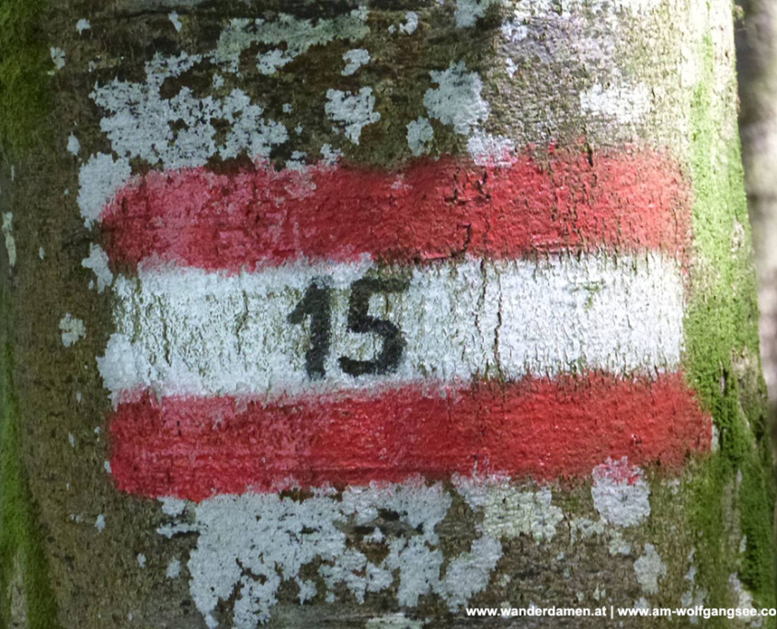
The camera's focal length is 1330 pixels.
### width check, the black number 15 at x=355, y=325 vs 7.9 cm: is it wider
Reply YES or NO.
NO

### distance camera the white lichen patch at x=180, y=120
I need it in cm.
40.4 cm

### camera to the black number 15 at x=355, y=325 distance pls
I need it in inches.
15.8 in

